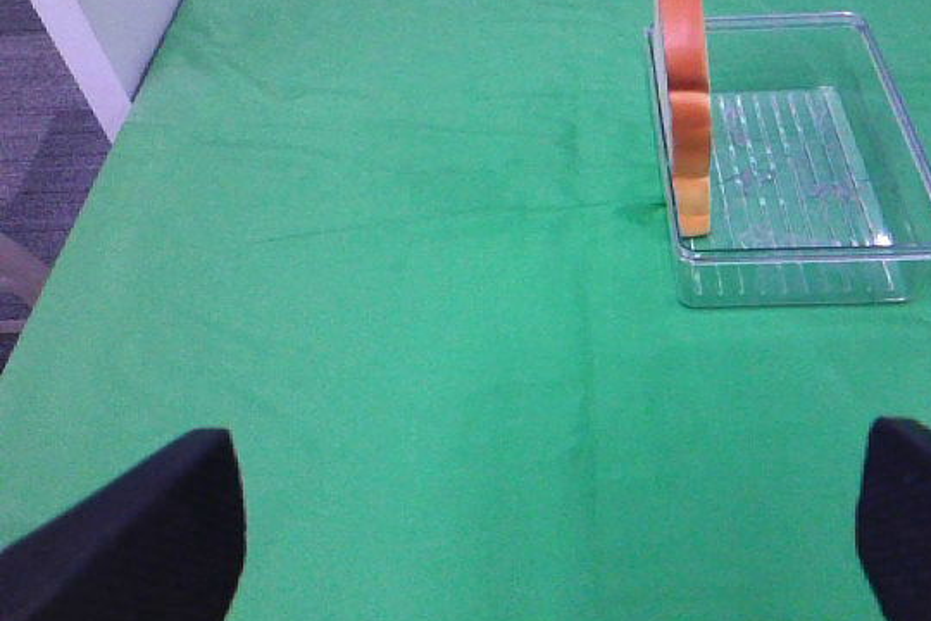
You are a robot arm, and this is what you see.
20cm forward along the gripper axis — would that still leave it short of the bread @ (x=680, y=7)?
yes
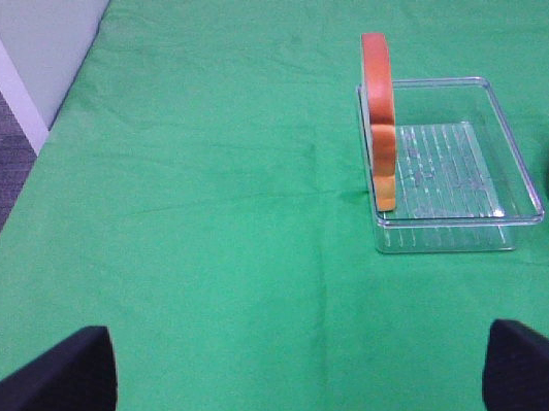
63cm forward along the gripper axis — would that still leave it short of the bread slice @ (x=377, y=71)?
no
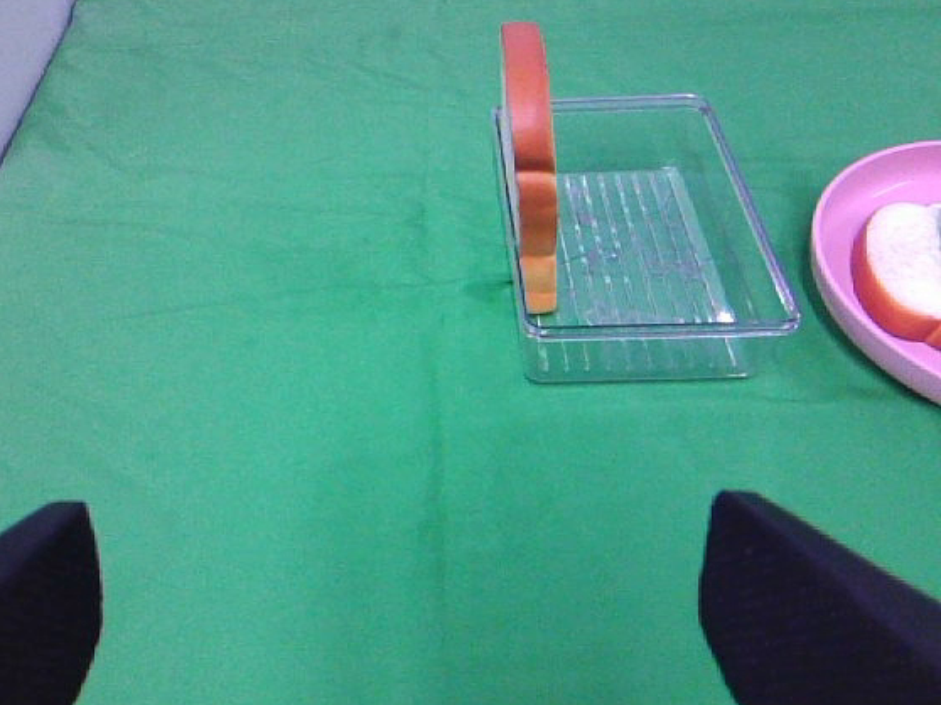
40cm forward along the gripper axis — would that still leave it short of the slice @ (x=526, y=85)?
no
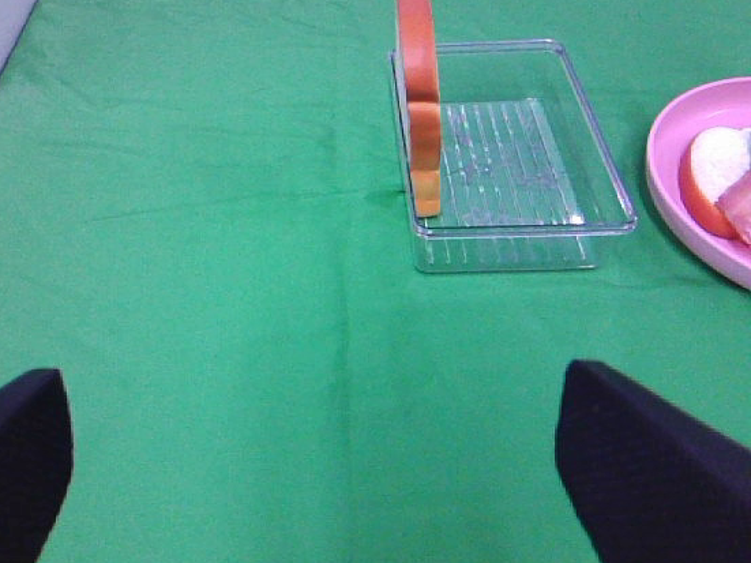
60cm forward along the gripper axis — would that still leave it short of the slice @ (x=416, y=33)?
no
